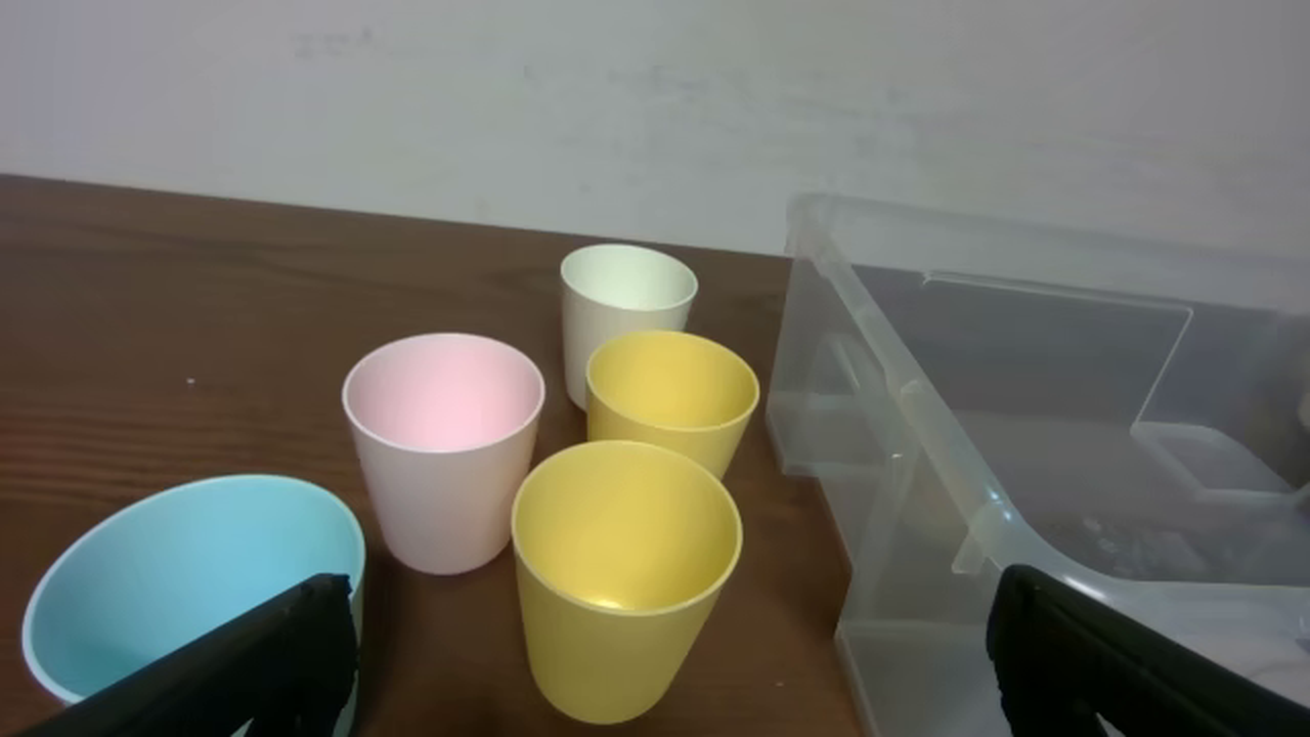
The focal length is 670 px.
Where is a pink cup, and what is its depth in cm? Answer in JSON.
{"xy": [443, 396], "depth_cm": 29.5}
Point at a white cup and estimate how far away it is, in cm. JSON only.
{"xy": [629, 285], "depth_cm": 39.0}
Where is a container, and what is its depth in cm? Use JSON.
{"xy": [1038, 387], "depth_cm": 44.6}
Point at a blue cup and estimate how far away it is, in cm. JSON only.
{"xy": [215, 543], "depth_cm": 20.8}
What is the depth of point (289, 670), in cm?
8.0
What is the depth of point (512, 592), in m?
0.283
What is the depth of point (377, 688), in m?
0.240
